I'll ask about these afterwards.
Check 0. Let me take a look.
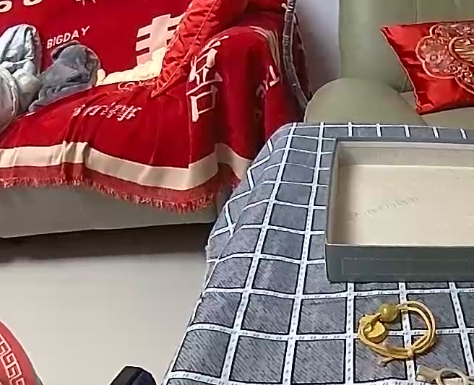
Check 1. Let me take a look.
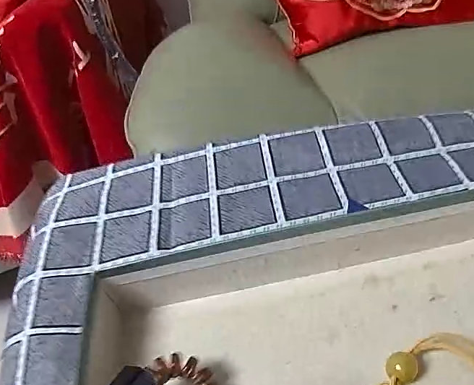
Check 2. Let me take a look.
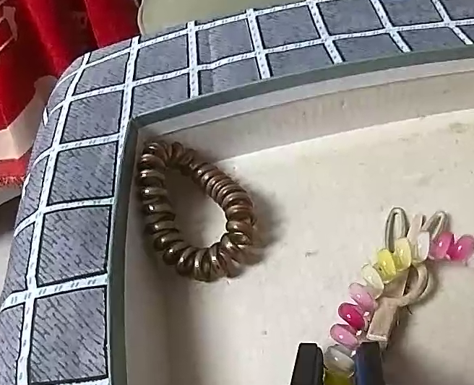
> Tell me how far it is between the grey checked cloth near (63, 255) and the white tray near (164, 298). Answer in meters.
I'd say 0.06 m.
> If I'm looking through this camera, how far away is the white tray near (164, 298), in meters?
Depth: 0.15 m.
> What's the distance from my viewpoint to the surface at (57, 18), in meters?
0.60 m from the camera.
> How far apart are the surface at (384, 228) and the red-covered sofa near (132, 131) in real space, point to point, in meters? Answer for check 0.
Estimated: 0.84 m.
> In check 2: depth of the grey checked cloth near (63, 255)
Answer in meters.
Roughly 0.18 m from the viewpoint.
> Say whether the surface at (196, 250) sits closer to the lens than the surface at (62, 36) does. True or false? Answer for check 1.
True
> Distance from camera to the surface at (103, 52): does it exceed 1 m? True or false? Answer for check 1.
False
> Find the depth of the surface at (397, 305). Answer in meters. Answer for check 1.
Depth: 0.19 m.
